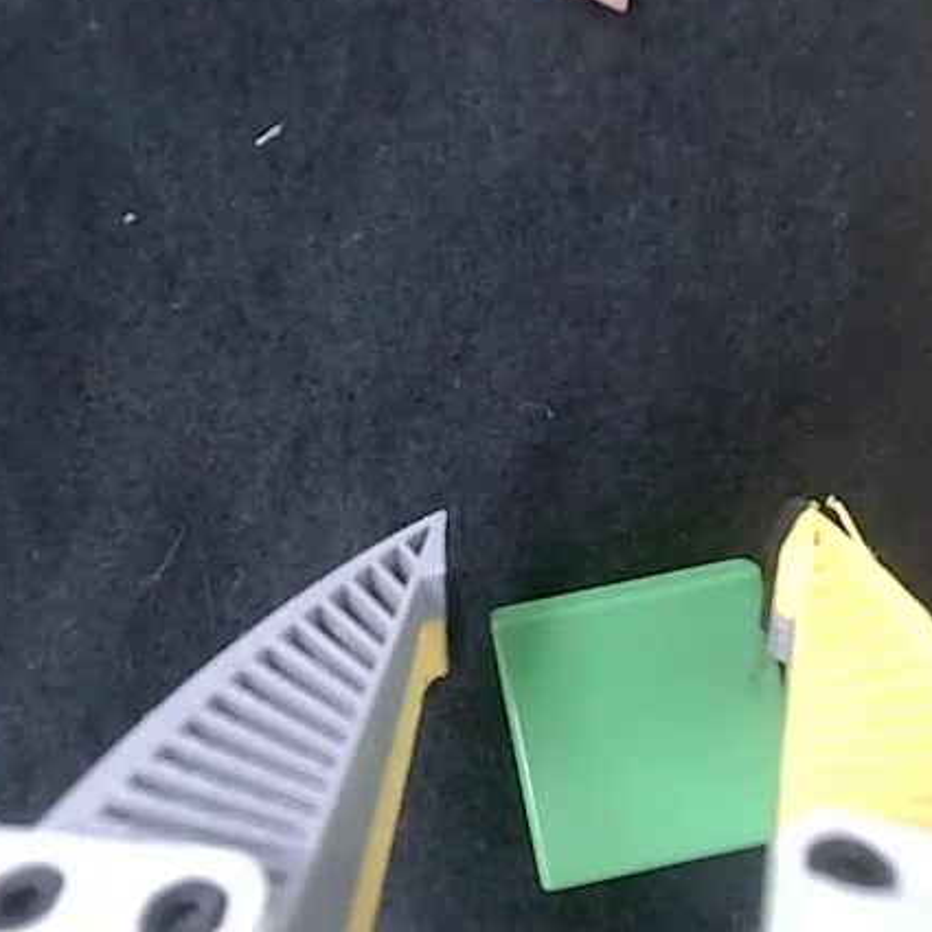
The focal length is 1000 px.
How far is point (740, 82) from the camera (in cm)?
13.0
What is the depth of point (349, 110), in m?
0.133
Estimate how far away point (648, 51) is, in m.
0.131
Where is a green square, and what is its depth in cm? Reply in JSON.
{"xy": [632, 715], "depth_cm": 12.5}
